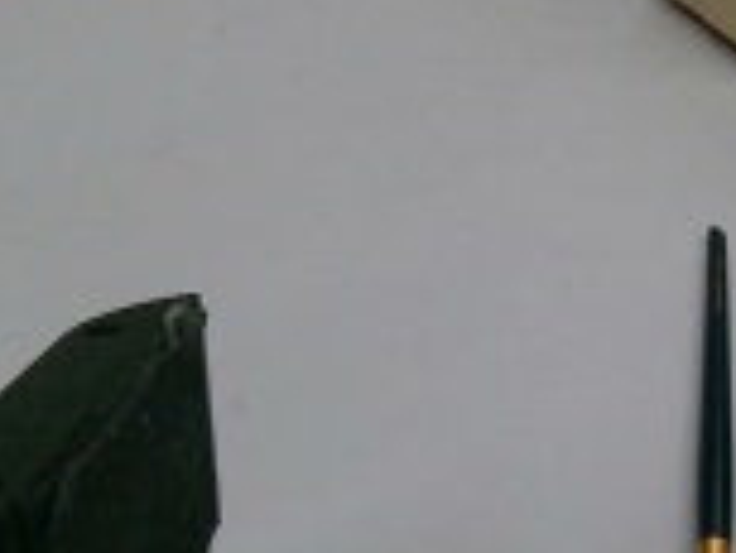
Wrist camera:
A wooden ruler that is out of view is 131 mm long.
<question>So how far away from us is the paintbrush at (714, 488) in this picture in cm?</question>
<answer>22.3</answer>
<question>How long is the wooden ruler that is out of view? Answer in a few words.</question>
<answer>131 mm</answer>
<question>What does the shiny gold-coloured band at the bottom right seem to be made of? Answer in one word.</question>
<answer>Metal</answer>
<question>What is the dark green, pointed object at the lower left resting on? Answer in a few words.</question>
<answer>A plain pale grey surface</answer>
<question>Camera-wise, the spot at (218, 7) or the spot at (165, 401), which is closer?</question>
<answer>spot at (165, 401)</answer>
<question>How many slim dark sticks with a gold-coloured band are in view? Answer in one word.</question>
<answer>One</answer>
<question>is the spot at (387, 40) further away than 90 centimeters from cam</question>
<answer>No</answer>
